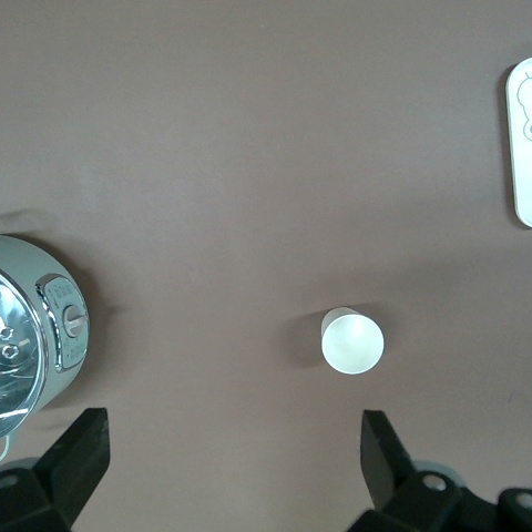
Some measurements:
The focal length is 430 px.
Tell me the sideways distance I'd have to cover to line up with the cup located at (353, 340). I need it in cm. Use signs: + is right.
+12.1
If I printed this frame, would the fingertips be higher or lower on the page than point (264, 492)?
higher
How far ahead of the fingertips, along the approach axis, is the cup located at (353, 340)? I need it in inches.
14.1
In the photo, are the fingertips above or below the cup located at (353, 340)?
below
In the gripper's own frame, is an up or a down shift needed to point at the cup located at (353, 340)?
down
